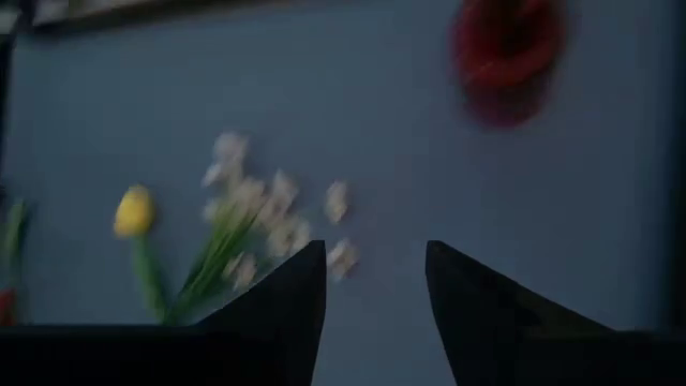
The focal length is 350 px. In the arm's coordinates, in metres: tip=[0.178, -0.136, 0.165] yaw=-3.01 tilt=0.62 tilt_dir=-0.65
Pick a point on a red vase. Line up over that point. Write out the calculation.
Red vase: pixel (504, 43)
Going straight down, the gripper lands at: (463, 233)
Offset right in the picture ≈ 0.034 m
Offset up in the picture ≈ 0.100 m
Picture right, in the arm's axes = (cos(yaw), sin(yaw)) = (cos(-3.01), sin(-3.01)) = (-0.991, -0.131)
Picture up, in the arm's axes = (-sin(yaw), cos(yaw)) = (0.131, -0.991)
Move = offset right × picture right + offset up × picture up = 0.034 × (-0.991, -0.131) + 0.100 × (0.131, -0.991) = (-0.021, -0.104) m
Target = tip + move = (0.178, -0.136) + (-0.021, -0.104) = (0.157, -0.240) m
Distance to move = √((-0.021)² + (-0.104)²) = 0.106 m
Lined up before moving (within 0.02 m)? 0.106 ≥ 0.02, so no
